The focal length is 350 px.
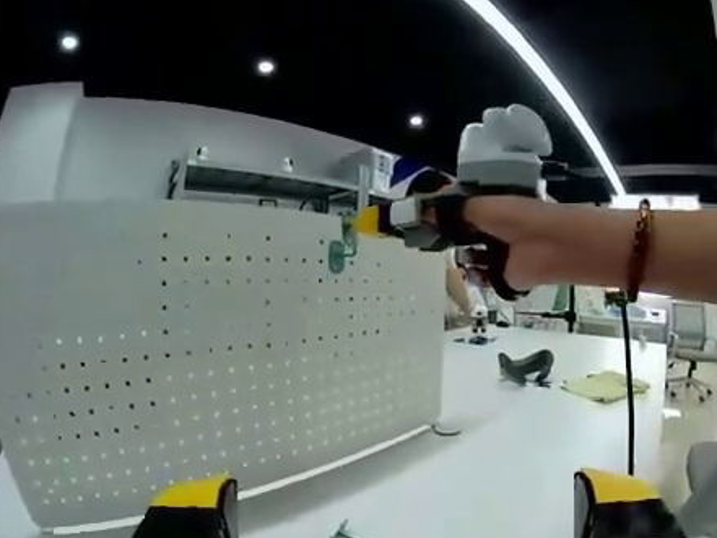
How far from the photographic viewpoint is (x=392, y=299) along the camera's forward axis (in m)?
0.542

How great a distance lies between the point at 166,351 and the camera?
1.077ft

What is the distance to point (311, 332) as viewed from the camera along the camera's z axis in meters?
0.447

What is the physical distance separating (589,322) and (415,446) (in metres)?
2.937

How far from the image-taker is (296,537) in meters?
0.293

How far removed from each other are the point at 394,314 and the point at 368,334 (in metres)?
0.060

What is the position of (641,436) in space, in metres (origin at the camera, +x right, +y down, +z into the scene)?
(0.535, 0.302, 0.428)

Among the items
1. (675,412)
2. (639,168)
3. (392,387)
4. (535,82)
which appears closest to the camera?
(392,387)

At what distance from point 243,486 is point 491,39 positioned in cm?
318.5

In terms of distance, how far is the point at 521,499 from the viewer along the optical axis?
0.335 metres

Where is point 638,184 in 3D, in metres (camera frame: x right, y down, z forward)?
(4.381, -1.578, 4.072)

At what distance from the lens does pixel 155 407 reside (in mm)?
313

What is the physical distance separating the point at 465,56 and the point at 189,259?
3114 millimetres

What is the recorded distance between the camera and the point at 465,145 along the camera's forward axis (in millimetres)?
260

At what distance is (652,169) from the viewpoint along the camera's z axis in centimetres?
345.0

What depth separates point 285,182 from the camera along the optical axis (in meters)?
2.621

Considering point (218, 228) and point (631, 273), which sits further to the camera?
point (218, 228)

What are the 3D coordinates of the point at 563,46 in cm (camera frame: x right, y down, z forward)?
(161.4, -199.2, 208.4)

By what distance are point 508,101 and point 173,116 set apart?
3281 mm

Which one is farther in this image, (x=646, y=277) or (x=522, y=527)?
(x=522, y=527)

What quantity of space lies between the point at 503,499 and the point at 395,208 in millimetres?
383

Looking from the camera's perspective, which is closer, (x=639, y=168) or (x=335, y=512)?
(x=335, y=512)

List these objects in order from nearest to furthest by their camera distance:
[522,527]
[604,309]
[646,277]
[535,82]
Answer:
1. [646,277]
2. [522,527]
3. [535,82]
4. [604,309]
